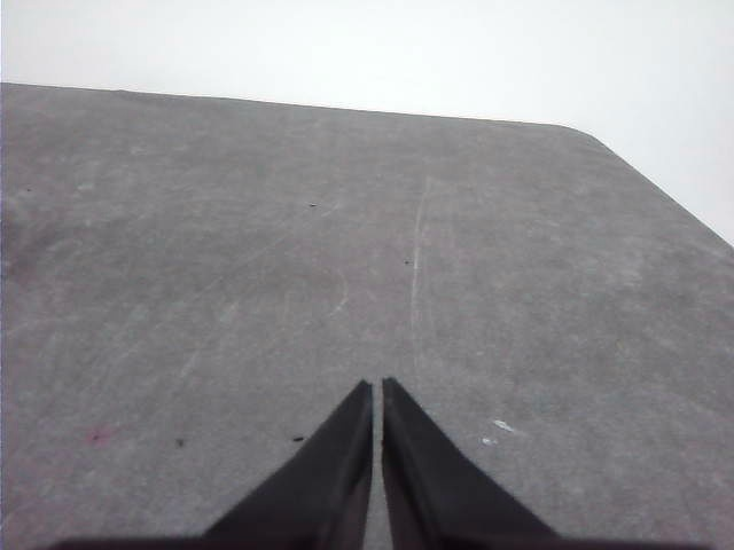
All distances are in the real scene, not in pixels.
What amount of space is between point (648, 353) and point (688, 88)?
20.39 inches

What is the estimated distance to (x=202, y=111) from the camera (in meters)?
0.618

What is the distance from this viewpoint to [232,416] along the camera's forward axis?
251 mm

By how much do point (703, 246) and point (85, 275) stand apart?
19.32 inches

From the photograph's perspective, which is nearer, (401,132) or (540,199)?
(540,199)

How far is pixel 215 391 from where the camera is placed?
0.864 feet

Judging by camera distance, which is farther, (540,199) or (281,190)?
(540,199)

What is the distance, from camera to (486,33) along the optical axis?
0.648 metres

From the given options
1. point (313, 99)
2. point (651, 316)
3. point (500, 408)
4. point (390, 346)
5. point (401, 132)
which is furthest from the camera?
point (313, 99)

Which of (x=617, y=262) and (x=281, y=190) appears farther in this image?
(x=281, y=190)

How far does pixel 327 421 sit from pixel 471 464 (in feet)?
0.099

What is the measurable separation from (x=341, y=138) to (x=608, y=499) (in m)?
0.466

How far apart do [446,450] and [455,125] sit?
64.0 centimetres

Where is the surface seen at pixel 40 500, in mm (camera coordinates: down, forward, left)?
(91, 207, 134)

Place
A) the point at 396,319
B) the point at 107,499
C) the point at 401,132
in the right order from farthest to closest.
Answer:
the point at 401,132, the point at 396,319, the point at 107,499

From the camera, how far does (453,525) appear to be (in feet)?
0.226

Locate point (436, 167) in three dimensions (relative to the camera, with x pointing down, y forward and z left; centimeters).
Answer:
(-11.3, 55.2, -6.3)

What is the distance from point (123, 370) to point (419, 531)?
0.777ft

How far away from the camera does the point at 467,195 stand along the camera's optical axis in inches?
19.65

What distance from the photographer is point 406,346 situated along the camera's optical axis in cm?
30.8

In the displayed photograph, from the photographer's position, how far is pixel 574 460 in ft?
0.828

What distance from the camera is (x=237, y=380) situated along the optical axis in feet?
0.887

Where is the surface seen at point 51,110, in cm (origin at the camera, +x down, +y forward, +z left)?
(-17.8, 56.7, 35.5)
